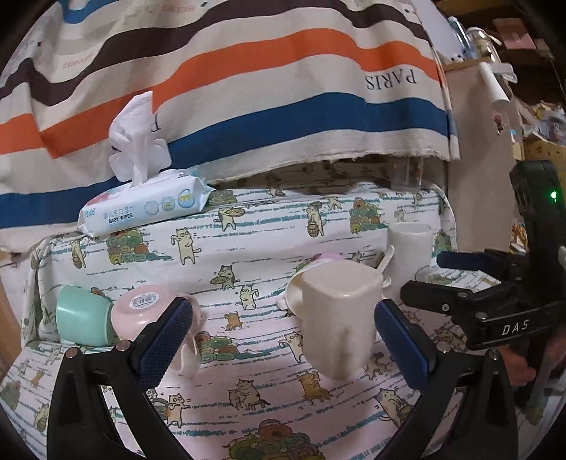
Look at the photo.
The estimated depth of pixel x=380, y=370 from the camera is 17.9 centimetres.
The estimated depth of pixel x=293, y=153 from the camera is 35.1 centimetres.
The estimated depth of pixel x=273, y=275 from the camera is 35.0 centimetres.
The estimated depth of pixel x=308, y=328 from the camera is 19.4 centimetres.
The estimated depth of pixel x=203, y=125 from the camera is 31.5 centimetres.
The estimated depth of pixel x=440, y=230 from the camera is 47.3 centimetres.
